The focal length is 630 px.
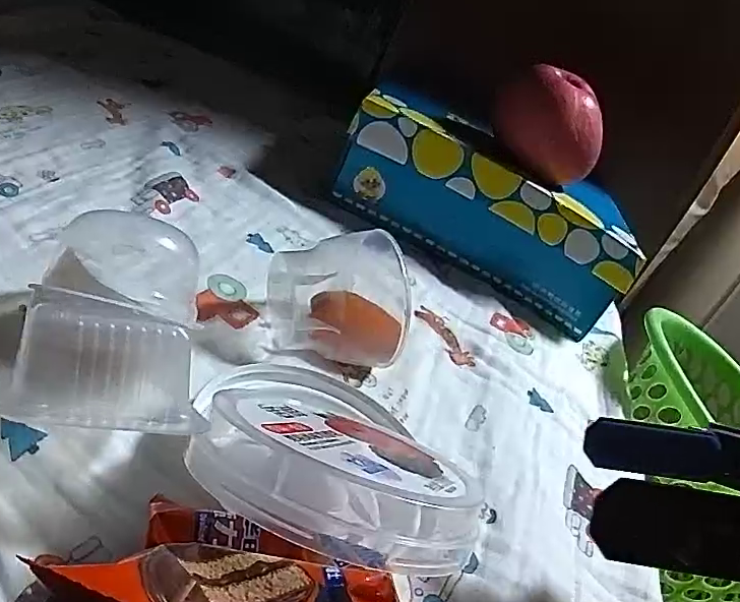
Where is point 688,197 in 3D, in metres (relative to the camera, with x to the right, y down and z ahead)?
(0.309, -0.112, 0.541)

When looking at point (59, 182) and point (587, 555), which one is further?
point (59, 182)

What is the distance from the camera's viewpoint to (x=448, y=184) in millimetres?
420

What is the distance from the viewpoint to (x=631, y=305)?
1055mm

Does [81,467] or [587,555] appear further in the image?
[587,555]

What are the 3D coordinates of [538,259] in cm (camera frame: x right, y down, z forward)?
(12.0, -3.3, 43.5)

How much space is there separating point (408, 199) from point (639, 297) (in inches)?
29.73

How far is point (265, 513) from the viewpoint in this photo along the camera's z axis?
0.142 meters

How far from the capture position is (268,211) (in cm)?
39.3

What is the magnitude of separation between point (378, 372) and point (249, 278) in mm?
81

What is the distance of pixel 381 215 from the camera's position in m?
0.448

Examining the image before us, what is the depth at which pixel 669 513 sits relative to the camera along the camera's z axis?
12.2cm

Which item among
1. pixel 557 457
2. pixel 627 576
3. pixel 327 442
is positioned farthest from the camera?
pixel 557 457

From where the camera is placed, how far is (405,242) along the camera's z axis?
0.451 m

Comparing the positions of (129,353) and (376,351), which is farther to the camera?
(376,351)

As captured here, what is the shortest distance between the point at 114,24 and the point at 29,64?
0.780ft

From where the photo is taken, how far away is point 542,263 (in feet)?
1.434

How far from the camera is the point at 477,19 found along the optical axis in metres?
0.531

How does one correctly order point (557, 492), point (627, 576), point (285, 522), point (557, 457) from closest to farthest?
1. point (285, 522)
2. point (627, 576)
3. point (557, 492)
4. point (557, 457)

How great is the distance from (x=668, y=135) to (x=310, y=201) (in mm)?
347

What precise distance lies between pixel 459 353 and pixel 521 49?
0.326 m

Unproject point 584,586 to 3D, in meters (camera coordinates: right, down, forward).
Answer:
(0.104, 0.118, 0.250)

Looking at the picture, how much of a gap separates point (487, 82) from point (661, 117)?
0.537 ft
